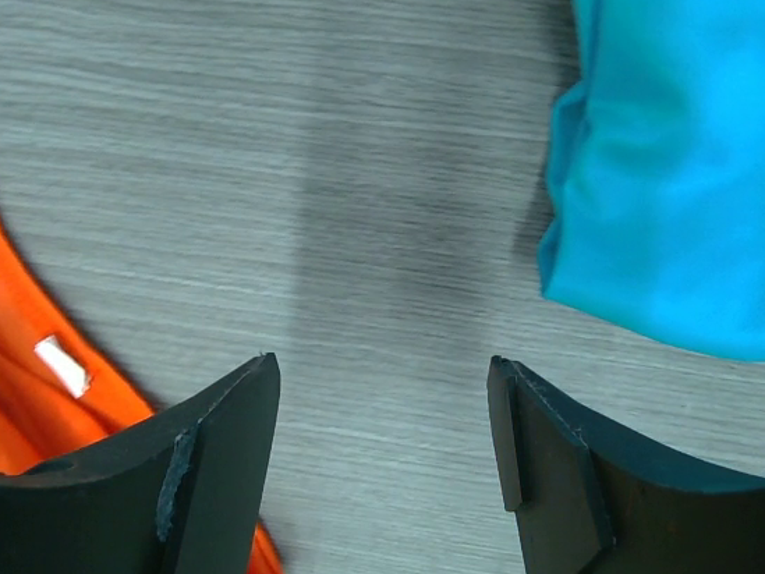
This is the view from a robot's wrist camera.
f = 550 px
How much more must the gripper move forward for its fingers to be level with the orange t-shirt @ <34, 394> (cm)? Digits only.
2.9
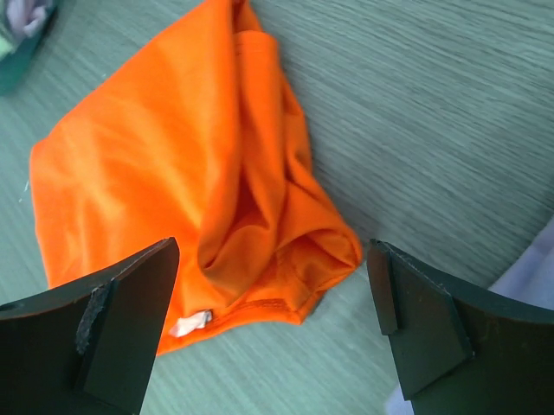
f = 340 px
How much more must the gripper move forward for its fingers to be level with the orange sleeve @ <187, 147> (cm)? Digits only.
7.6
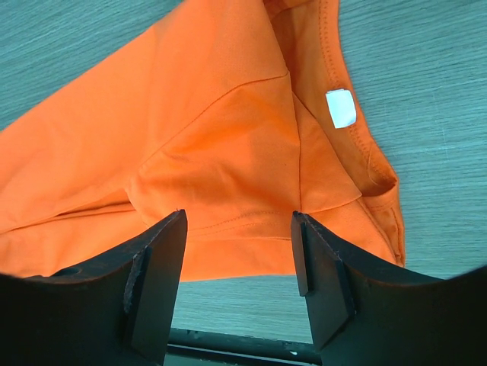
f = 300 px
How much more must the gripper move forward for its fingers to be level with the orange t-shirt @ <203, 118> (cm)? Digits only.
9.2
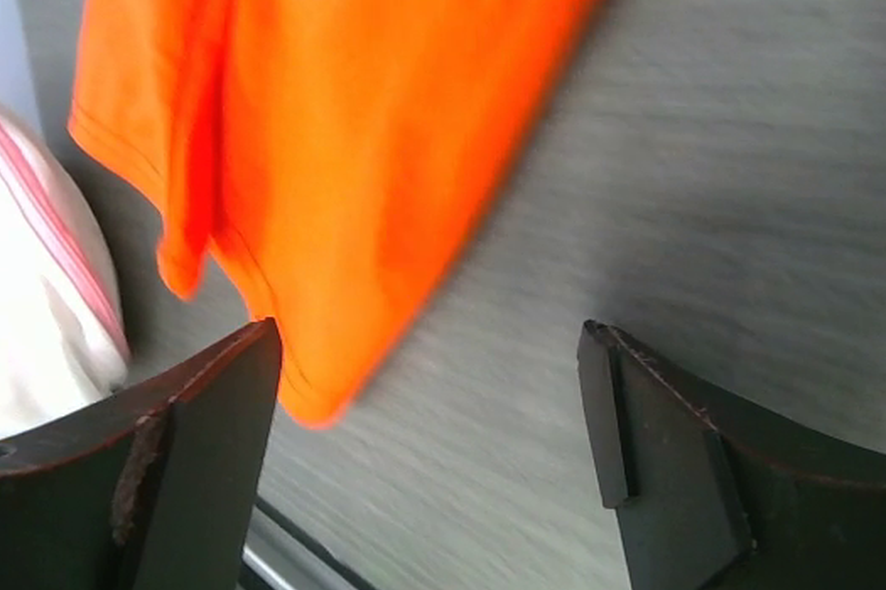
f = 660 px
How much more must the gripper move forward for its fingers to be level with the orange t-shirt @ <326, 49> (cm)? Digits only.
7.3
